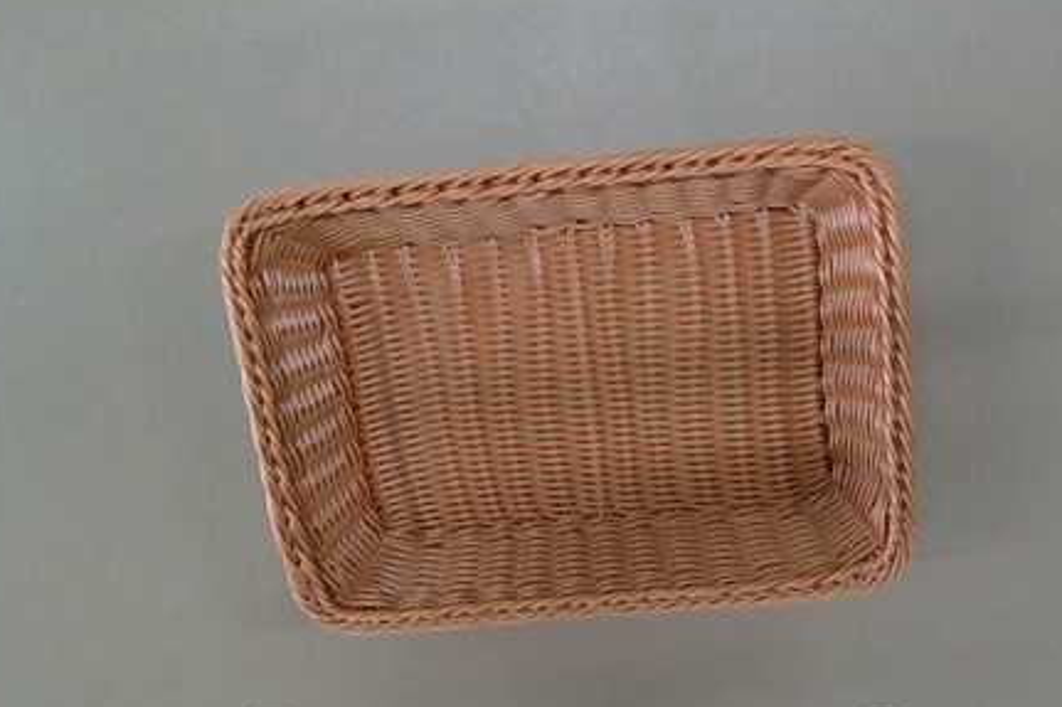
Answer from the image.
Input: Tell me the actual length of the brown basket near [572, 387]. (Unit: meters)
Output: Estimated 0.336 metres.
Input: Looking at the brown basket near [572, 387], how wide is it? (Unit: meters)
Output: About 0.237 metres, judging by the image.
